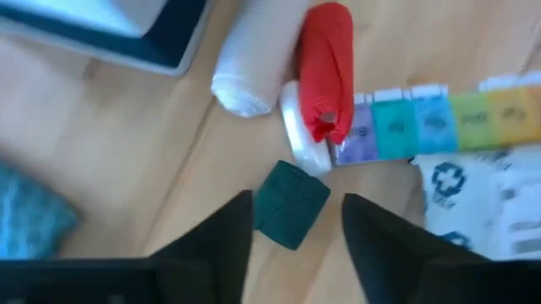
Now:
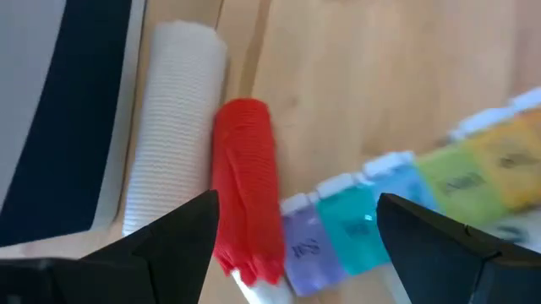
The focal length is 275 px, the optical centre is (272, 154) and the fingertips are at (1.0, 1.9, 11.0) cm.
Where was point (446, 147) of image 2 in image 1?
[472, 93]
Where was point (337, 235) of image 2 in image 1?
[381, 128]
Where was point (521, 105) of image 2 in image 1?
[530, 81]
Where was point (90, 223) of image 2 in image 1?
[178, 62]
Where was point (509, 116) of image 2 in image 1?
[519, 85]
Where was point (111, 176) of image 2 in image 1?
[197, 32]
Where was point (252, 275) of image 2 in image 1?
[321, 134]
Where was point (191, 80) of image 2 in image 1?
out of view
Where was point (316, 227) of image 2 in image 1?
[367, 119]
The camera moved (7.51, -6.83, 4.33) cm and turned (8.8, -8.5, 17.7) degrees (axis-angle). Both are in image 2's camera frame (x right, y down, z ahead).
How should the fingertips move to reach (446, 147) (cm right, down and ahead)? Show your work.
Match in image 1: (472, 93)
Lens distortion: small
Corrected for the turn = (472, 93) rotated by (-8.8, 8.5, -17.7) degrees = (506, 62)
Shift in y = 62 - 147 = -85 px
Pixels from centre = 62 - 154 = -92 px
Depth = (focal length * move down - pixels from centre * move ahead) / shift = (275 * (-6.83) - (-92) * 4.33) / (-85) = (-1878.25 - (-398.36)) / (-85) = -1479.89 / (-85) = 17.4 cm
Right of the camera = (x - centre x) * depth / focal length = (446 - 272) * 17.4 / 275 = 11.0 cm
Down from the camera = (y - centre y) * depth / focal length = (147 - 154) * 17.4 / 275 = -0.4 cm
Offset = (right, down, depth) - fingertips = (11.0, -0.4, 17.4) - (1.0, 1.9, 11.0) = (10.0, -2.3, 6.4) cm
Would the fingertips close on that exact spot? no
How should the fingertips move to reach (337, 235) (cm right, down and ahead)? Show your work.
Match in image 1: (381, 128)
Lens distortion: small
Corrected for the turn = (381, 128) rotated by (-8.8, 8.5, -17.7) degrees = (422, 129)
Shift in y = 129 - 235 = -106 px
Pixels from centre = 129 - 154 = -25 px
Depth = (focal length * move down - pixels from centre * move ahead) / shift = (275 * (-6.83) - (-25) * 4.33) / (-106) = (-1878.25 - (-108.25)) / (-106) = -1770 / (-106) = 16.7 cm
Right of the camera = (x - centre x) * depth / focal length = (337 - 272) * 16.7 / 275 = 3.9 cm
Down from the camera = (y - centre y) * depth / focal length = (235 - 154) * 16.7 / 275 = 4.9 cm
Offset = (right, down, depth) - fingertips = (3.9, 4.9, 16.7) - (1.0, 1.9, 11.0) = (2.9, 3.0, 5.7) cm
Would the fingertips close on that exact spot? no
